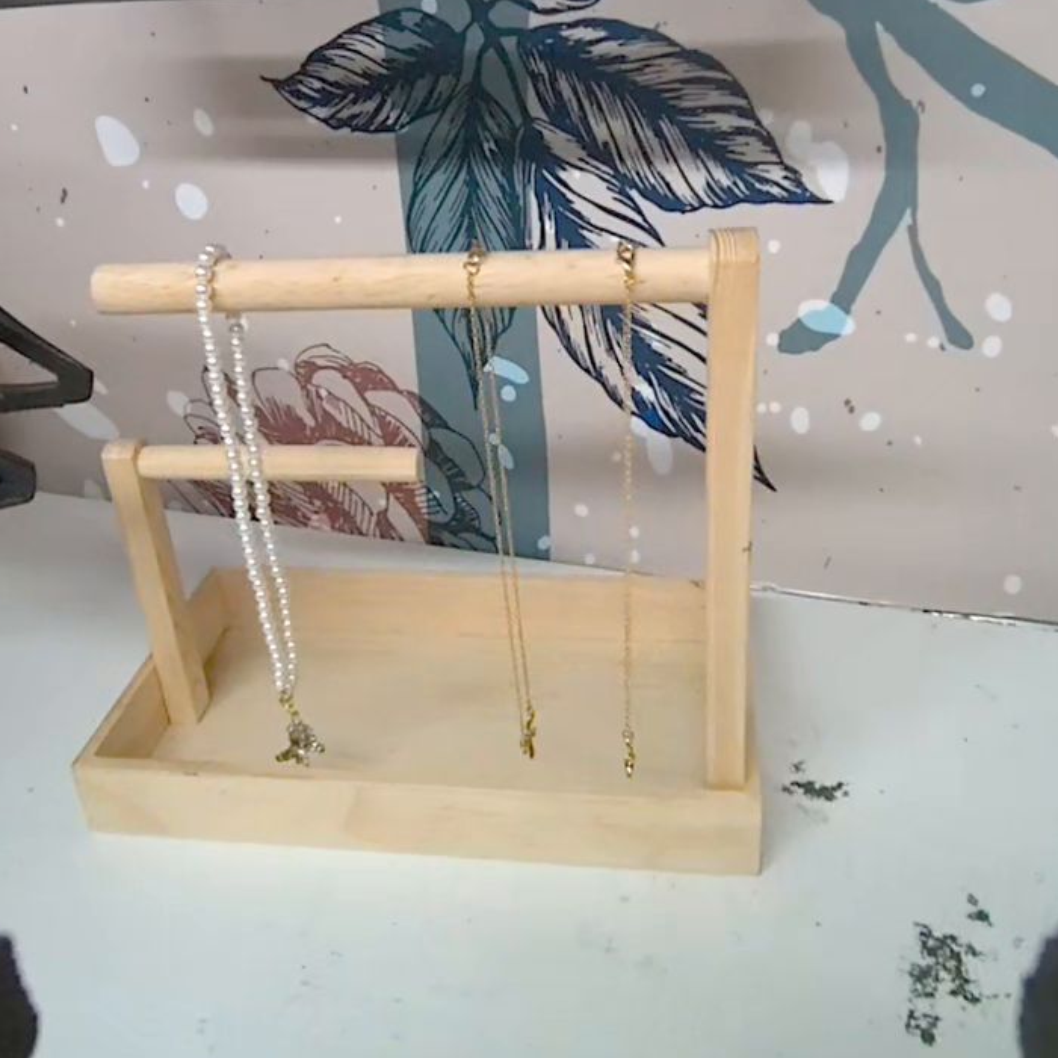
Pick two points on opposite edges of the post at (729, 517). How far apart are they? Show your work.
True size ≈ 21.7 cm
Opposite edges: (724, 788), (735, 229)
Apparent size = √((735 - 724)² + (788 - 229)²) = 559 px
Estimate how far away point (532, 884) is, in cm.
42.8
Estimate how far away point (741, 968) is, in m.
0.389
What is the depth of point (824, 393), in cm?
58.2
